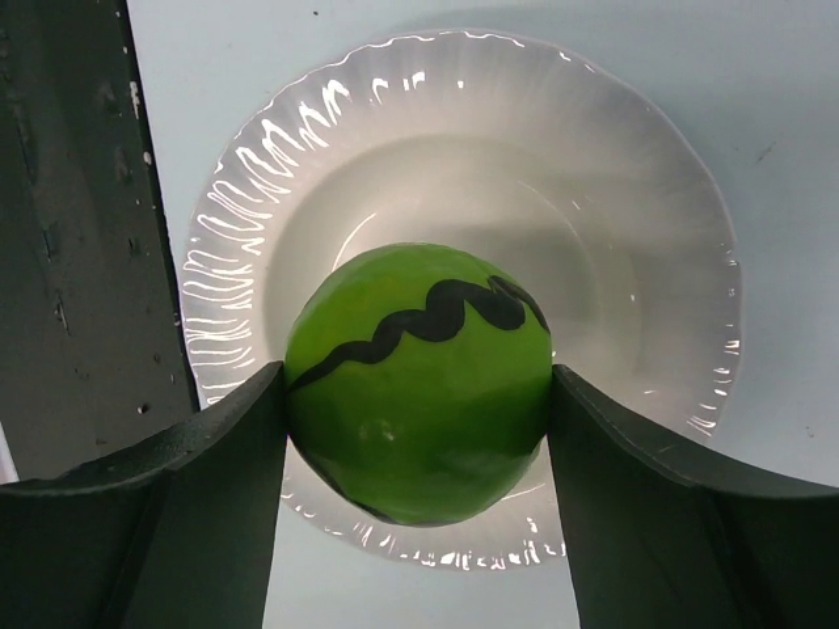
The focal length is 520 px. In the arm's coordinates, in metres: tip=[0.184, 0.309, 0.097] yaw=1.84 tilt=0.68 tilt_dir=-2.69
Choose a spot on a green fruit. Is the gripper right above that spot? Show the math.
Green fruit: pixel (417, 361)
Spot straight below the gripper: (414, 368)
Error right in the image ≈ 0.005 m
Error up in the image ≈ 0.011 m
Image right, in the arm's axes = (cos(yaw), sin(yaw)) = (cos(1.84), sin(1.84)) = (-0.266, 0.964)
Image up, in the arm's axes = (-sin(yaw), cos(yaw)) = (-0.964, -0.266)
Move = error right × image right + error up × image up = 0.005 × (-0.266, 0.964) + 0.011 × (-0.964, -0.266) = (-0.012, 0.002) m
Goal = tip + move = (0.184, 0.309) + (-0.012, 0.002) = (0.172, 0.311) m
Distance to move = √((-0.012)² + 0.002²) = 0.012 m
Lined up (within 0.02 m)? 0.012 < 0.02, so yes
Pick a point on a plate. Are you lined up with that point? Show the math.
Plate: pixel (490, 144)
Spot straight below the gripper: (414, 368)
Error right in the image ≈ 0.019 m
Error up in the image ≈ 0.065 m
Image right, in the arm's axes = (cos(yaw), sin(yaw)) = (cos(1.84), sin(1.84)) = (-0.266, 0.964)
Image up, in the arm's axes = (-sin(yaw), cos(yaw)) = (-0.964, -0.266)
Move = error right × image right + error up × image up = 0.019 × (-0.266, 0.964) + 0.065 × (-0.964, -0.266) = (-0.068, 0.001) m
Goal = tip + move = (0.184, 0.309) + (-0.068, 0.001) = (0.116, 0.310) m
Distance to move = √((-0.068)² + 0.001²) = 0.068 m
Lined up (within 0.02 m)? 0.068 ≥ 0.02, so no
